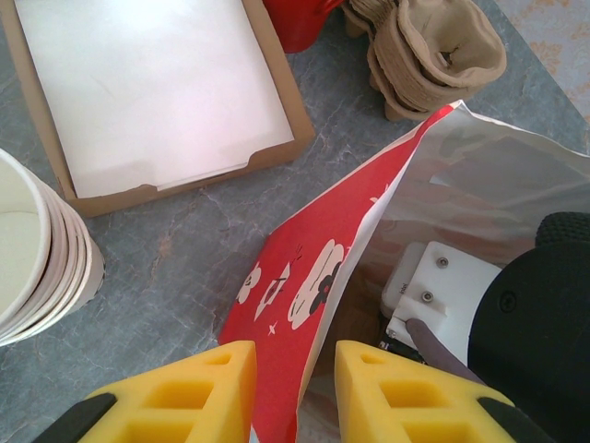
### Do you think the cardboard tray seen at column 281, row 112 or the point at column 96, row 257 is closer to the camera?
The point at column 96, row 257 sits closer.

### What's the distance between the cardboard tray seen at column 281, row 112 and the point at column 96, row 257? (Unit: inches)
I'd say 8.6 in.

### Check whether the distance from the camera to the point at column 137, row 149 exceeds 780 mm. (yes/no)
No

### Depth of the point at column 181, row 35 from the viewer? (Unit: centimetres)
The point at column 181, row 35 sits about 34.7 cm away.

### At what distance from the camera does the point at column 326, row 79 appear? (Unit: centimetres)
Its depth is about 40.5 cm.

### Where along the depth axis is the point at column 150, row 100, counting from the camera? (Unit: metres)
I'd estimate 0.326 m.

